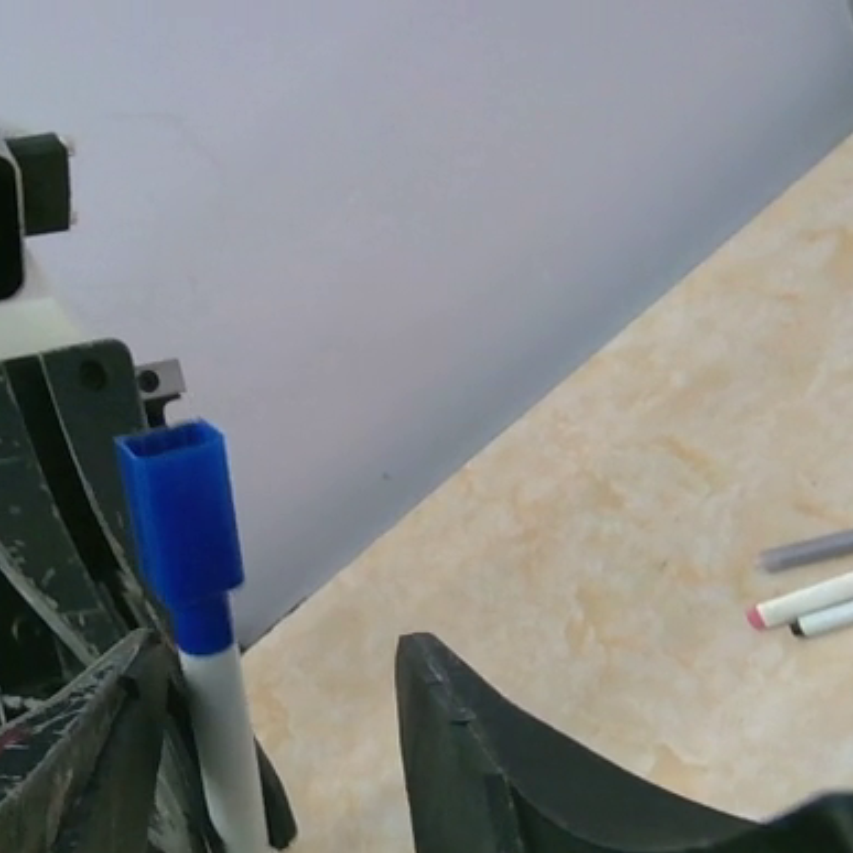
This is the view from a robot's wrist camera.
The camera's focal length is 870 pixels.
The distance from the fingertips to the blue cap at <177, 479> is 4.7 cm.
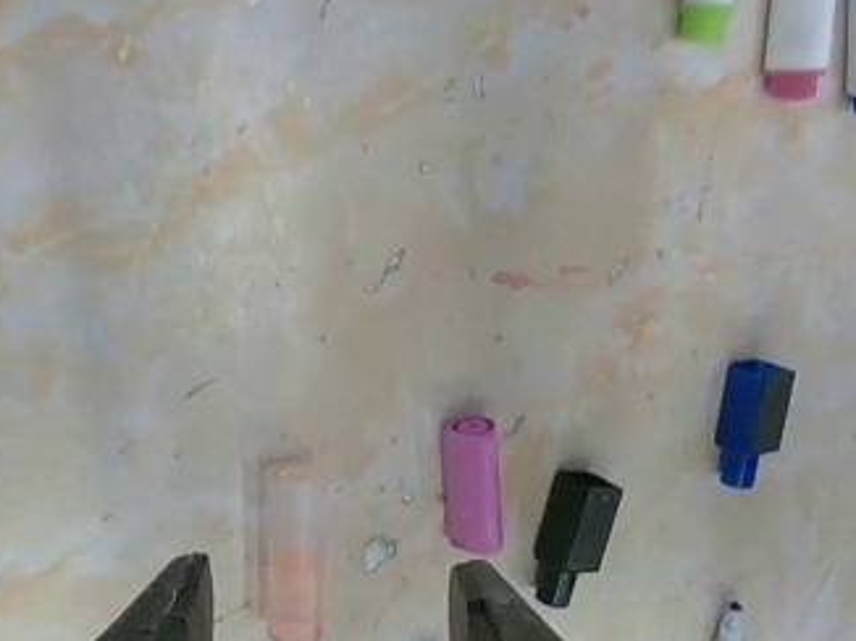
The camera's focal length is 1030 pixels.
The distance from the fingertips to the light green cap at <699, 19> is 15.0 cm.
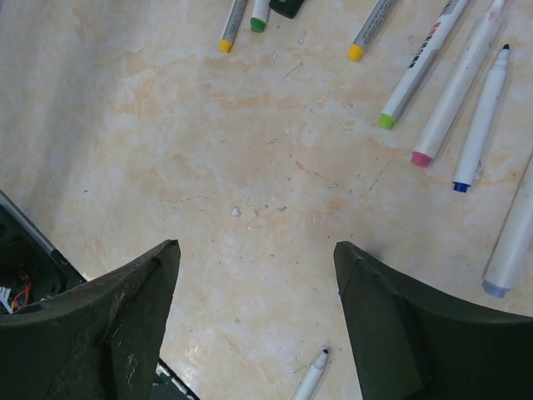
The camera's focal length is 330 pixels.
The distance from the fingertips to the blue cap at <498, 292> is 13.8 cm.
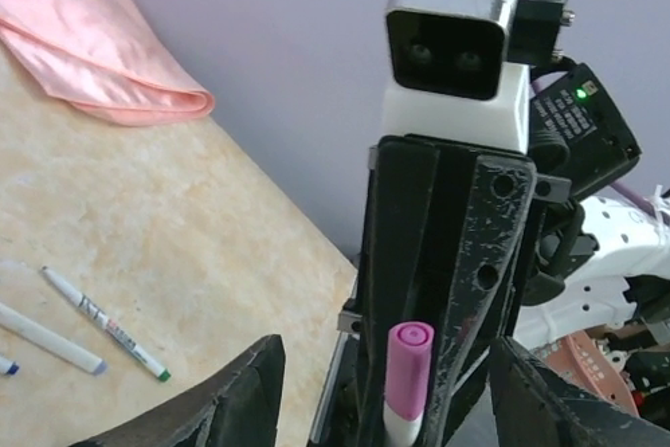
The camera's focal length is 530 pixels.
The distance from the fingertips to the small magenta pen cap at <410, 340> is 0.9 cm.
